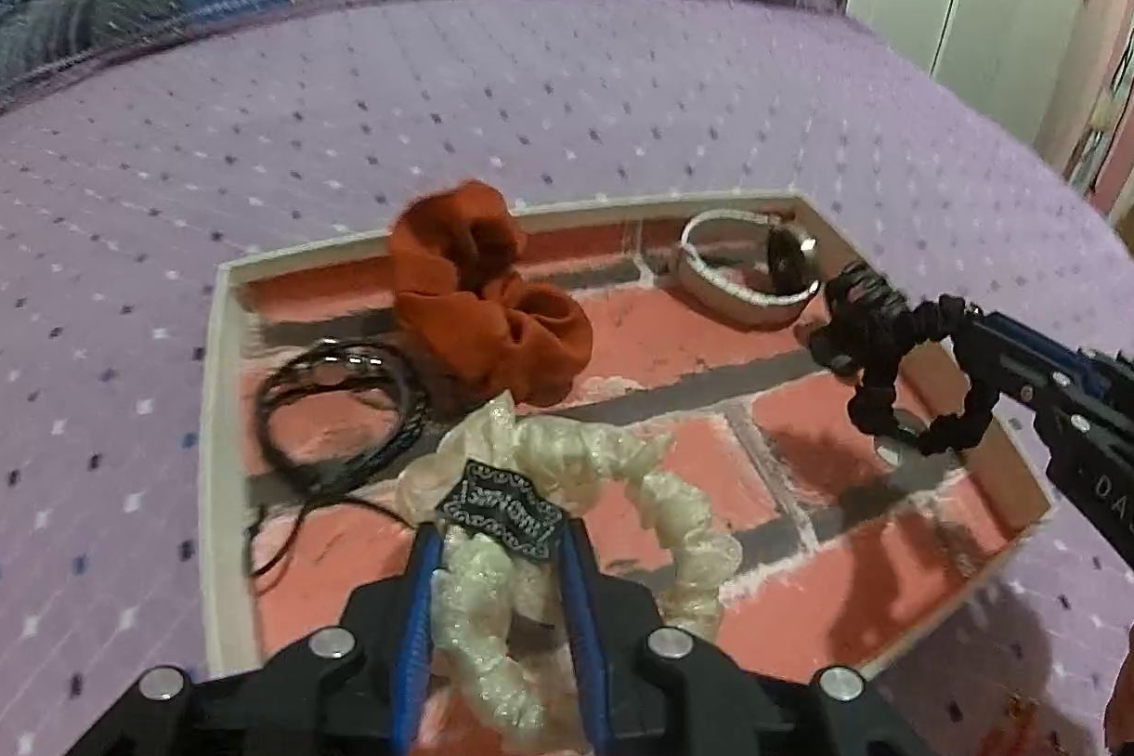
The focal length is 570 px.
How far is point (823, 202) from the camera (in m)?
0.354
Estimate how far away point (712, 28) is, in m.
0.649
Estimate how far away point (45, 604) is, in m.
0.164
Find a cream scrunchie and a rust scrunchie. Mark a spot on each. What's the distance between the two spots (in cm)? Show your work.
Cream scrunchie: at (576, 465), depth ~ 11.7 cm
Rust scrunchie: at (514, 335), depth ~ 21.5 cm
Difference across the image ~ 3.7 cm
Depth difference = 21.5 - 11.7 = 9.8 cm
Total distance = sqrt(difference across the image**2 + depth difference**2) = sqrt(3.7**2 + 9.8**2) = 10.5 cm
